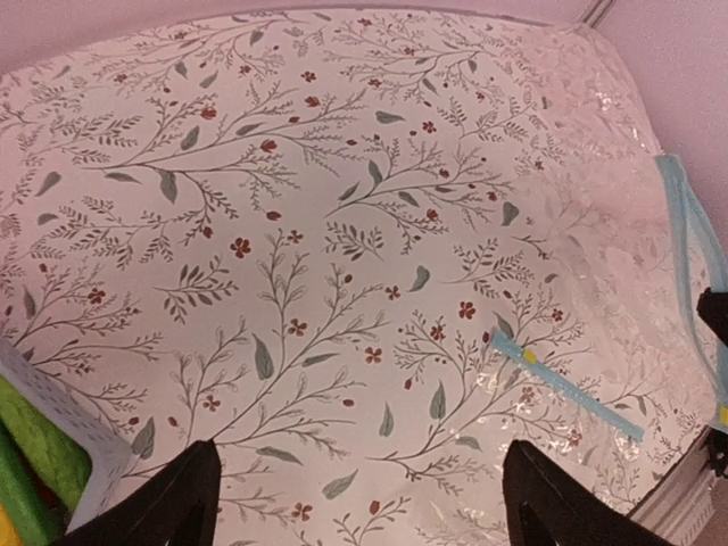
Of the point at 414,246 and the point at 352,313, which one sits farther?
the point at 414,246

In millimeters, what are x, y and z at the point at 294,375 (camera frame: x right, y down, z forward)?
(-49, 80, 277)

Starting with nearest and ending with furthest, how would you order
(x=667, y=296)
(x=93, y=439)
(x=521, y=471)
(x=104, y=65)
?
(x=521, y=471) < (x=93, y=439) < (x=104, y=65) < (x=667, y=296)

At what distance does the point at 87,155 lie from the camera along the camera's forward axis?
299 millimetres

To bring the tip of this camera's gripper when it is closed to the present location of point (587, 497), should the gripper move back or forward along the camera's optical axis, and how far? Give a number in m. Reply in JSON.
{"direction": "back", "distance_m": 0.033}

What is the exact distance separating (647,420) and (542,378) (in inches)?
6.79

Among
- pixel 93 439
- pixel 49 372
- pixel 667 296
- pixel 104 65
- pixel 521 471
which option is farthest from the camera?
pixel 667 296

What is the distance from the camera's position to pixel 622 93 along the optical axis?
54.3 cm

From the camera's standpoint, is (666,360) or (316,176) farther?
(666,360)

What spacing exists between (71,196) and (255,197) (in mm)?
178

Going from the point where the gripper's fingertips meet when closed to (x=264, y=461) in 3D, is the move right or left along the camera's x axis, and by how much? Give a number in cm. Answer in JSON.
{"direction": "left", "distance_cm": 6.9}

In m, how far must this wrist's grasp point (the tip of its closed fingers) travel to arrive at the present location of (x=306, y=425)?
0.188

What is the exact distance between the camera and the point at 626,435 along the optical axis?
12.53 inches

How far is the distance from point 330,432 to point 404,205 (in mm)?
207

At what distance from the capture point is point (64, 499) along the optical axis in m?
0.173

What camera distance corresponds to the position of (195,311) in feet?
0.909

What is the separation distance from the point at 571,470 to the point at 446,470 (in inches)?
5.31

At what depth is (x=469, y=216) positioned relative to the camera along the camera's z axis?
0.363 meters

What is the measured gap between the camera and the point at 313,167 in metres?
0.344

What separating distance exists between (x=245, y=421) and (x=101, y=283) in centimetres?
15.9

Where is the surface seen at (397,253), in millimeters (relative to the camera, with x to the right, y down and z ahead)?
(32, -13, 332)

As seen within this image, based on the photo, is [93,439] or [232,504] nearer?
[93,439]

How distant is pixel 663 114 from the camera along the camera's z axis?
55.0 cm

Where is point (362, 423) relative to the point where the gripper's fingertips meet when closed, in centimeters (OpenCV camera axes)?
(0.1, 6.5, 18.2)

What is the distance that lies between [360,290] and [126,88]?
328 mm

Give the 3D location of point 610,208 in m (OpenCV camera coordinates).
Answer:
(0.322, -0.076, 0.425)

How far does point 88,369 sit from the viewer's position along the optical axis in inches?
9.47
